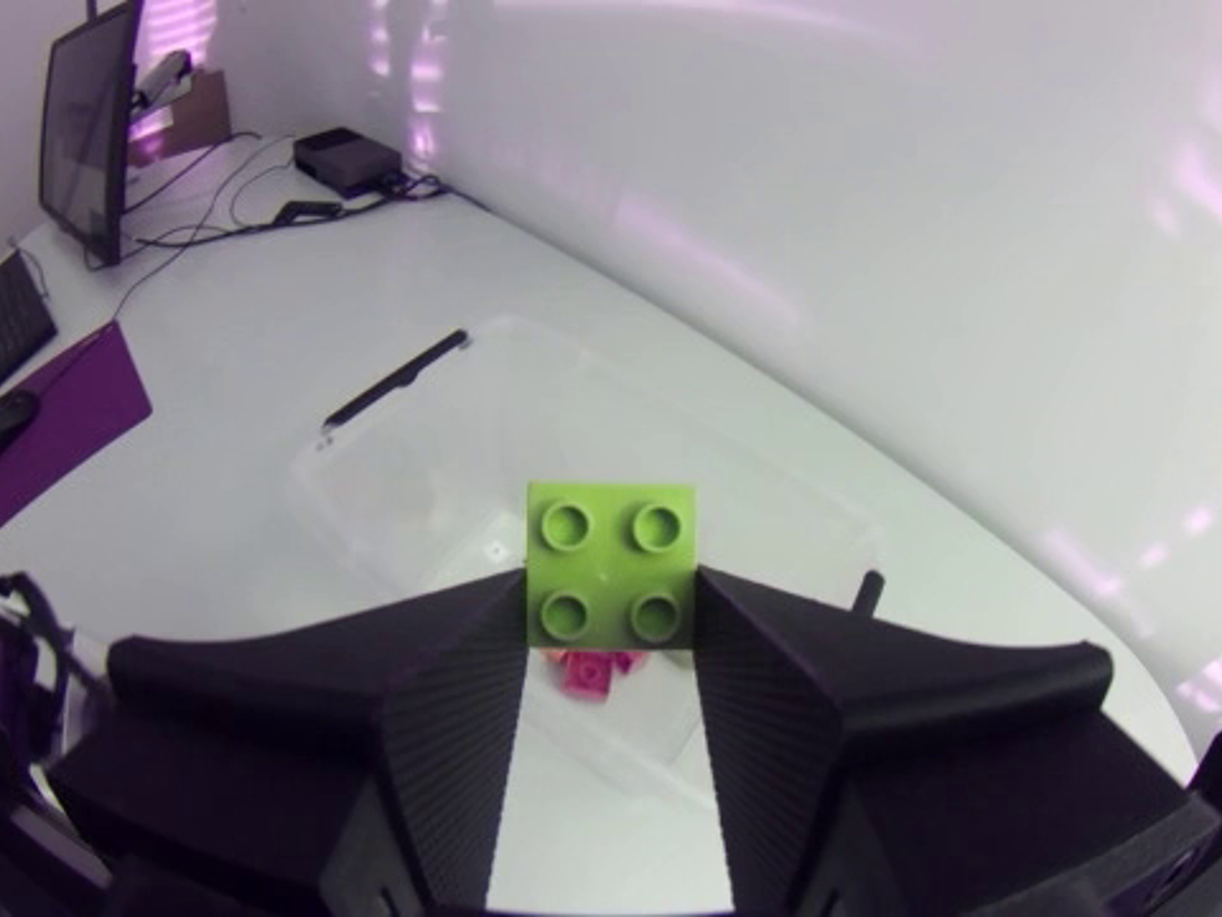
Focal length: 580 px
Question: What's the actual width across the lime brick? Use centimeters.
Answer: 3.0 cm

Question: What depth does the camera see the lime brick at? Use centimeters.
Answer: 10.1 cm

